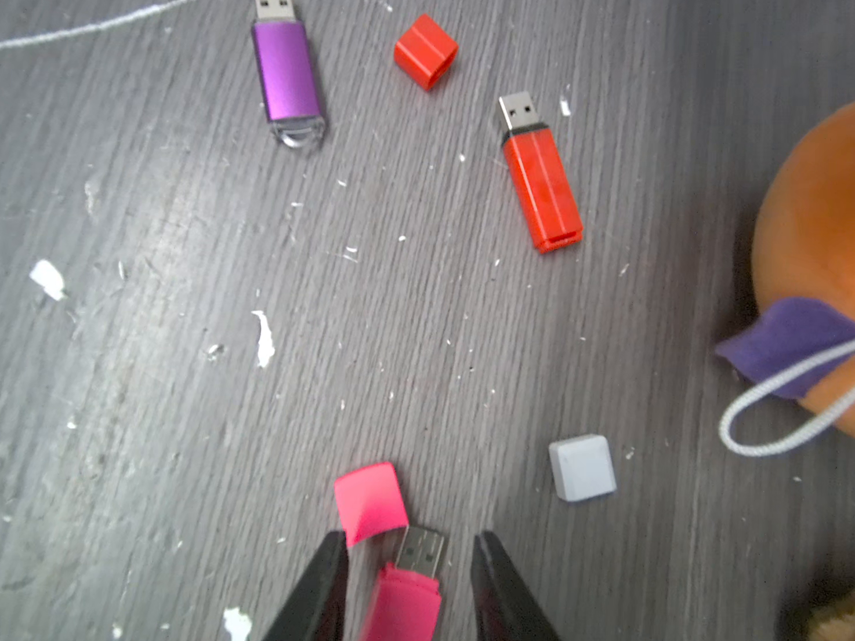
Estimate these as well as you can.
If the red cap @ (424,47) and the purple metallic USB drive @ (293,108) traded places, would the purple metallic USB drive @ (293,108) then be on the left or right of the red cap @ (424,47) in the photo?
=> right
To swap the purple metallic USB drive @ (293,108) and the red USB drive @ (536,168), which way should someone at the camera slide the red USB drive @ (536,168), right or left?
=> left
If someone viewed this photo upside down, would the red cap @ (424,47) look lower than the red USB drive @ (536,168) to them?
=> yes
